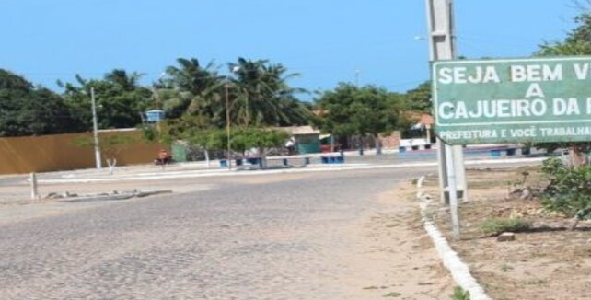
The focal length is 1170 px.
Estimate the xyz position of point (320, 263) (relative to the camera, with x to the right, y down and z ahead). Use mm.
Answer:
(306, 1372, 14168)

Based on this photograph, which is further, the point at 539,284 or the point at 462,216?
the point at 462,216

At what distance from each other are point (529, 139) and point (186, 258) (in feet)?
15.3

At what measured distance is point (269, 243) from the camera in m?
17.1

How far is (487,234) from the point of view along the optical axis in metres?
15.5

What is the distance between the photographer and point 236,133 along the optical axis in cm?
6750

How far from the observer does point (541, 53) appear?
76.0ft

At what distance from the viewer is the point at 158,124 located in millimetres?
79666

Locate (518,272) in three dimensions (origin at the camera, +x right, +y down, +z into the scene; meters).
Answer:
(2.15, 1.19, 11.21)

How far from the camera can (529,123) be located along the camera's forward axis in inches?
558

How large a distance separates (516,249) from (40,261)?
249 inches

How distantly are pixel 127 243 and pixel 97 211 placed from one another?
10762 millimetres

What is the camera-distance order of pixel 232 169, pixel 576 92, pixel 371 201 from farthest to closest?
1. pixel 232 169
2. pixel 371 201
3. pixel 576 92

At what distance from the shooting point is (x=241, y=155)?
79931 mm

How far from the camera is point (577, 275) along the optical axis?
34.9 feet

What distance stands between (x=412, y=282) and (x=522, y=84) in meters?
3.34

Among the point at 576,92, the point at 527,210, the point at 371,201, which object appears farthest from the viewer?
the point at 371,201

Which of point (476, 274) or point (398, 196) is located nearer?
point (476, 274)

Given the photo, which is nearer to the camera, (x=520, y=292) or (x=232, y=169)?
(x=520, y=292)

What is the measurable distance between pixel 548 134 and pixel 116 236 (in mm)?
8239

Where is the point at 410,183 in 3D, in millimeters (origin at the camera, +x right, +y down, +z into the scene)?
(3487, 1024, 35571)

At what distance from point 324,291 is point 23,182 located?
49628 mm

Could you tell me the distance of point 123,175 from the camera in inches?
2383
